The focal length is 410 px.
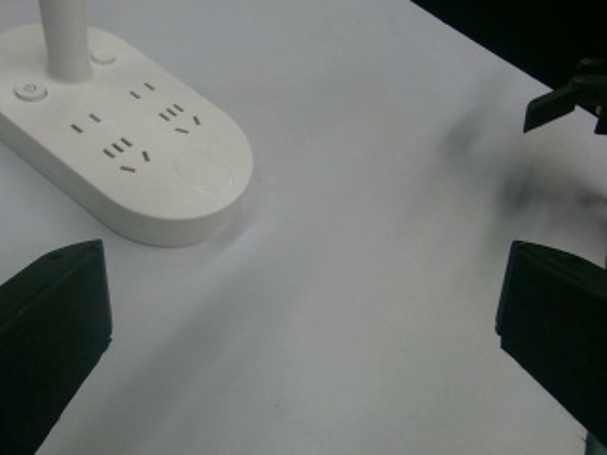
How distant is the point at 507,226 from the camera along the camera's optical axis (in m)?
0.35

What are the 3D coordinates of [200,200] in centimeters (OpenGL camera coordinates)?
(-5.7, 1.5, -22.0)

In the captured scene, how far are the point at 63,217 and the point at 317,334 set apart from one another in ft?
0.52

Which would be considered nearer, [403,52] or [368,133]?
[368,133]

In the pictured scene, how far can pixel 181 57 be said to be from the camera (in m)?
0.32

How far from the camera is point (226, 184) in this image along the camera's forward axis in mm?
232

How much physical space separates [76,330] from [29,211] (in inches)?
7.10

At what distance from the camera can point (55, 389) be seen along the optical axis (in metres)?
0.07

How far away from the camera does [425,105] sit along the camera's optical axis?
1.329 ft

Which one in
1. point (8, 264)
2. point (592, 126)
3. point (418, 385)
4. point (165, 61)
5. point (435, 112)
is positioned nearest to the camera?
point (8, 264)

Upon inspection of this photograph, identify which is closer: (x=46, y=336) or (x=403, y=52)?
(x=46, y=336)

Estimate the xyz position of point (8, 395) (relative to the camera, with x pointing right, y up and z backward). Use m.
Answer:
(-0.043, -0.025, -0.056)

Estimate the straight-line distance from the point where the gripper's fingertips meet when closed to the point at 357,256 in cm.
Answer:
17.0

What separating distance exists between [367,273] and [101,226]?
0.17 meters

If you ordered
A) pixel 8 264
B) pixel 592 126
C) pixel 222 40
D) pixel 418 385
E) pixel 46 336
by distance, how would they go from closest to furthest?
pixel 46 336 → pixel 8 264 → pixel 418 385 → pixel 222 40 → pixel 592 126

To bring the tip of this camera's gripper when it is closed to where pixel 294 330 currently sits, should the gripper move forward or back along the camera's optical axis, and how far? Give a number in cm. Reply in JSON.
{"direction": "forward", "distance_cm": 12.1}

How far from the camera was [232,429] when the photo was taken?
0.20 metres

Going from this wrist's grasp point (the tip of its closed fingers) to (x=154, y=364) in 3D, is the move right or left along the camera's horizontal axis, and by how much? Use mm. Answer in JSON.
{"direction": "left", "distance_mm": 73}

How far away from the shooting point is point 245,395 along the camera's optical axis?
0.678 ft

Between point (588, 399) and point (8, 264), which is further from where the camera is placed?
point (8, 264)

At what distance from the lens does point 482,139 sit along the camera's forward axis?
1.333 ft

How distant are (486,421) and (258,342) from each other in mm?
142

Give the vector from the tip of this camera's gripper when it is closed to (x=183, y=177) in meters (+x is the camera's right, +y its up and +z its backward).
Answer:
(-0.066, 0.035, -0.110)

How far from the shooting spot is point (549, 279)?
0.263 feet

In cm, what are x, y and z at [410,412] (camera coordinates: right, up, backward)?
(5.9, -10.3, -23.5)

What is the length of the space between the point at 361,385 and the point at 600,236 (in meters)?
0.29

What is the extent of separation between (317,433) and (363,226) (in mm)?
140
